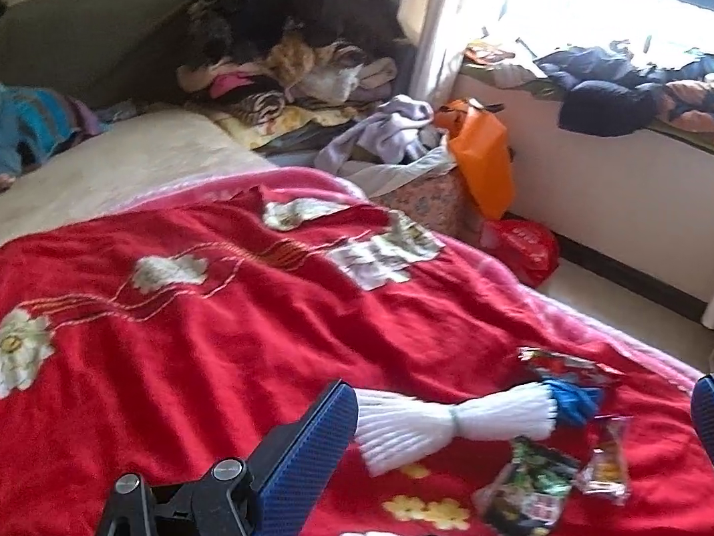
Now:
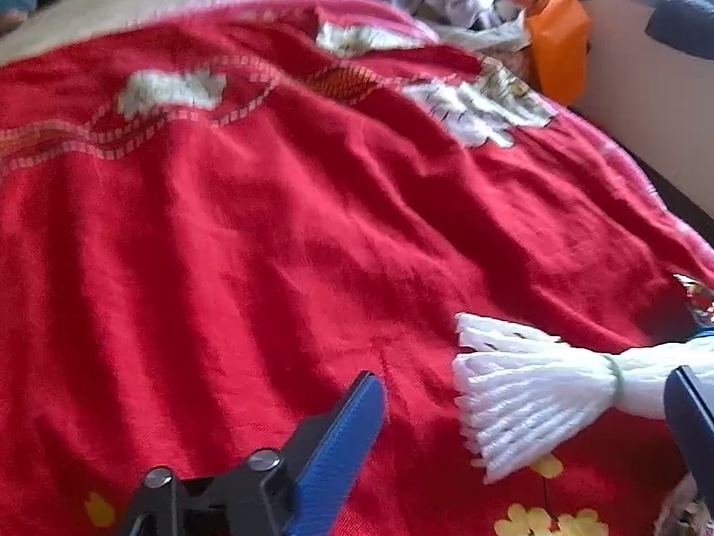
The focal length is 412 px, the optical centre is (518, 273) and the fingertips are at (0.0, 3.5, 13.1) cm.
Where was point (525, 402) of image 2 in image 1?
[389, 431]
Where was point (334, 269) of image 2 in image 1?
[290, 378]
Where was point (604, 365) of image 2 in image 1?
[445, 410]
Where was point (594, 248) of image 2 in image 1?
[457, 342]
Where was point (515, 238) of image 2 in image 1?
[398, 346]
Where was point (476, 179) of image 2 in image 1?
[374, 312]
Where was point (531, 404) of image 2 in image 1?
[393, 432]
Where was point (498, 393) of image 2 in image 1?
[370, 426]
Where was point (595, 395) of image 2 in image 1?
[438, 427]
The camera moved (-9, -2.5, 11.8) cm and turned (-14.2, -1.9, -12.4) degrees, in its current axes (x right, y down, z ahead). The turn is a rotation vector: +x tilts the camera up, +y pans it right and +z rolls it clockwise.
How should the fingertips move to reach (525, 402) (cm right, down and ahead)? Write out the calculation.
In image 1: (389, 431)
Lens distortion: too large to triangulate
Depth ~ 13.9 cm
Right of the camera ~ 0.3 cm
Down from the camera ~ 4.5 cm
From the fingertips = (right, down, depth) - fingertips = (0.3, 4.5, 13.9) - (0.0, 3.5, 13.1) = (0.3, 1.0, 0.8) cm
If I closed now, would that point be between the fingertips? maybe
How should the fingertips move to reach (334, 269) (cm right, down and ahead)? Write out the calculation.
In image 1: (290, 378)
Lens distortion: too large to triangulate
Depth ~ 16.4 cm
Right of the camera ~ -7.9 cm
Down from the camera ~ -0.2 cm
From the fingertips = (right, down, depth) - fingertips = (-7.9, -0.2, 16.4) - (0.0, 3.5, 13.1) = (-7.9, -3.7, 3.3) cm
If I closed now, would that point be between the fingertips? no
